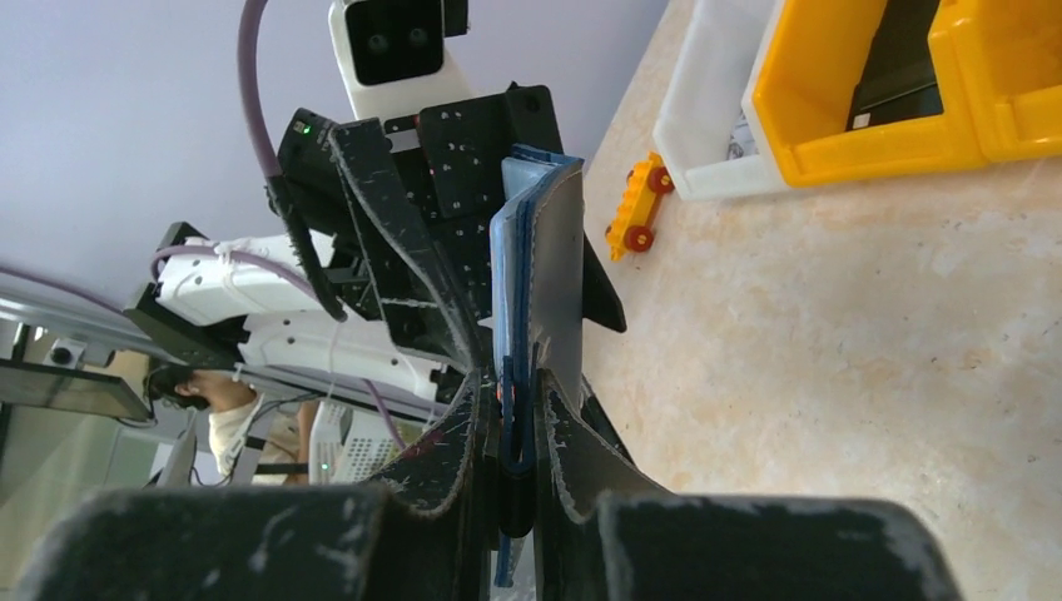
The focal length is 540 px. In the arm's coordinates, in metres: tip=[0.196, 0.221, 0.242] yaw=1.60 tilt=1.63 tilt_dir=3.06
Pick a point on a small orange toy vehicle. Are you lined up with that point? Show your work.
Small orange toy vehicle: at (629, 234)
Spot straight below the gripper: (997, 548)
Error right in the image ≈ -0.131 m
Error up in the image ≈ 0.361 m
Image right, in the arm's axes = (cos(yaw), sin(yaw)) = (cos(1.60), sin(1.60)) = (-0.029, 1.000)
Image up, in the arm's axes = (-sin(yaw), cos(yaw)) = (-1.000, -0.029)
Move = error right · image right + error up · image up = -0.131 · (-0.029, 1.000) + 0.361 · (-1.000, -0.029) = (-0.357, -0.141) m
New position = tip + move = (0.196, 0.221) + (-0.357, -0.141) = (-0.161, 0.080) m
Length of the move = √((-0.357)² + (-0.141)²) = 0.384 m
Lined up (within 0.02 m)? 0.384 ≥ 0.02, so no
